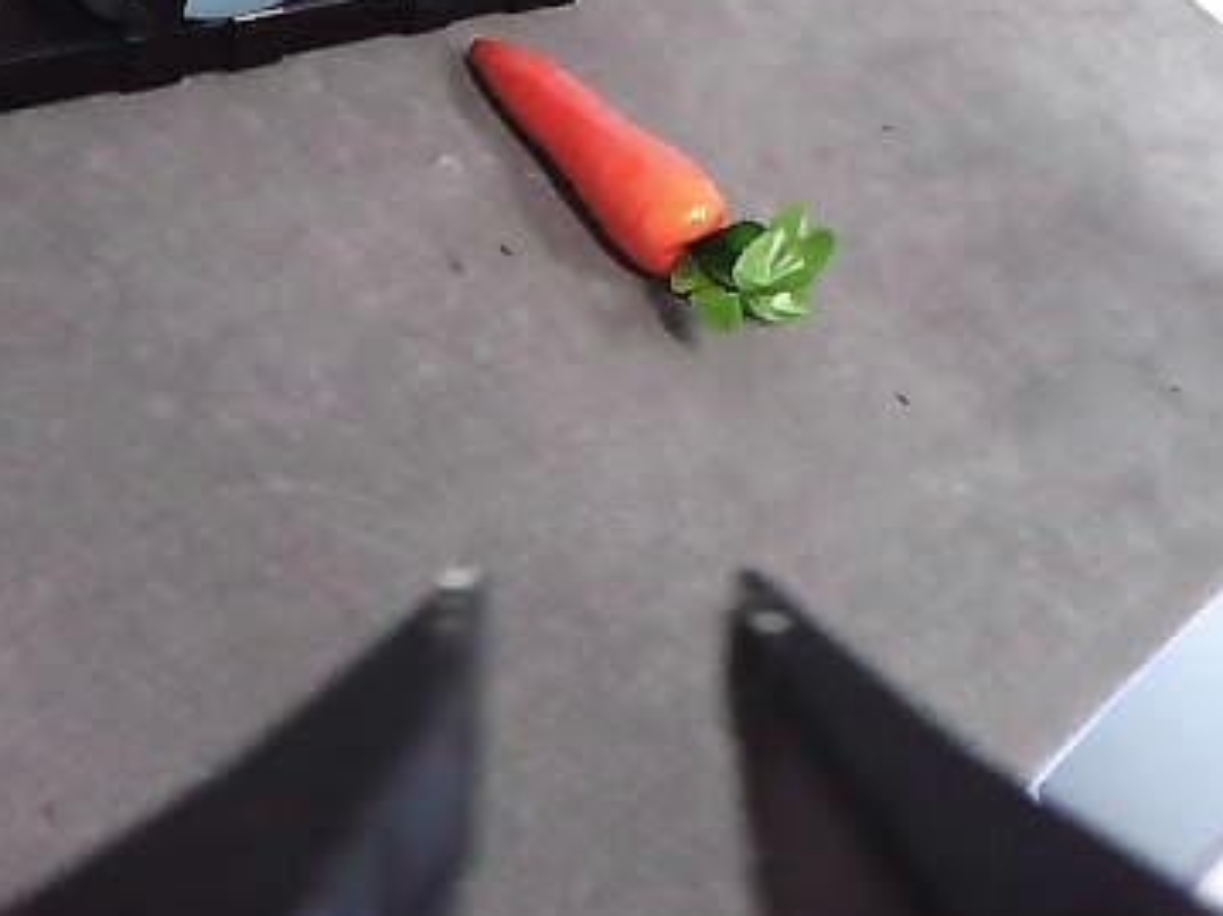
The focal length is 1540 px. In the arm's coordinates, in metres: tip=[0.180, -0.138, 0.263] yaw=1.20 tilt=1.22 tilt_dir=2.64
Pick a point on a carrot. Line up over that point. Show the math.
Carrot: at (645, 192)
Where the gripper would land: below the picture
Offset right in the picture ≈ 0.095 m
Offset up in the picture ≈ 0.374 m
Picture right, in the arm's axes = (cos(yaw), sin(yaw)) = (cos(1.20), sin(1.20)) = (0.362, 0.932)
Picture up, in the arm's axes = (-sin(yaw), cos(yaw)) = (-0.932, 0.362)
Move = offset right * picture right + offset up * picture up = 0.095 * (0.362, 0.932) + 0.374 * (-0.932, 0.362) = (-0.314, 0.224) m
Goal = tip + move = (0.180, -0.138) + (-0.314, 0.224) = (-0.134, 0.086) m
Distance to move = sqrt((-0.314)^2 + 0.224^2) = 0.386 m
Lined up already (within 0.02 m)? 0.386 >= 0.02, so no
